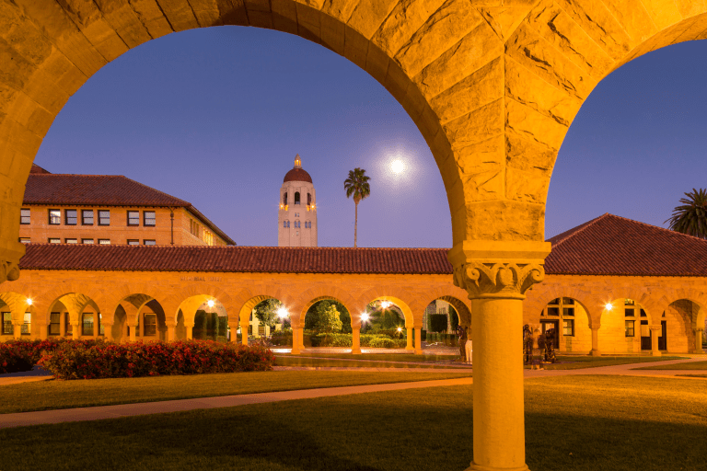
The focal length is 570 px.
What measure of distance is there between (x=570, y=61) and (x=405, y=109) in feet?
4.92

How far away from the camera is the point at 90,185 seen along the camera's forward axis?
4828 centimetres

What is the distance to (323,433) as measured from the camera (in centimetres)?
826

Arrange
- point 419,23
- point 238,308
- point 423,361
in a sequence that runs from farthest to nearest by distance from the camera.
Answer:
1. point 238,308
2. point 423,361
3. point 419,23

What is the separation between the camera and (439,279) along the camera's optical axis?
30969 mm

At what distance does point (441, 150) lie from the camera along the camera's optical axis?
5047mm

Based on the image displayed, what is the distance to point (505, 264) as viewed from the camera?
477 cm

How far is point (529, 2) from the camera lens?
15.7 feet

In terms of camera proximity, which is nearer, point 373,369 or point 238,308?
point 373,369

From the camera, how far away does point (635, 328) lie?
1368 inches

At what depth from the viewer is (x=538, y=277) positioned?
4.88 m

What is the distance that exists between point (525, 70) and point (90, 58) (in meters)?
3.86

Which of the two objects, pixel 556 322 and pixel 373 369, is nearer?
pixel 373 369

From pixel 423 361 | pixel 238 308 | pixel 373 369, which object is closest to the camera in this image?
pixel 373 369

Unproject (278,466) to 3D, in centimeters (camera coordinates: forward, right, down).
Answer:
(651, -86, 266)

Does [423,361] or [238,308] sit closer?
[423,361]

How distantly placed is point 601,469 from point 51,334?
127ft

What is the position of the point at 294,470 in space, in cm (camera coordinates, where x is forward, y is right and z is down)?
(637, -67, 264)

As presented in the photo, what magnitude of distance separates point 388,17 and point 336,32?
20.8 inches

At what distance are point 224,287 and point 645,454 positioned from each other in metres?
26.1

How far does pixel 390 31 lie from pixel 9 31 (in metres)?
3.12

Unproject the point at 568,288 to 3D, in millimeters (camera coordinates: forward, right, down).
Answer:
(30922, 11730, 2889)

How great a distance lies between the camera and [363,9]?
4691mm
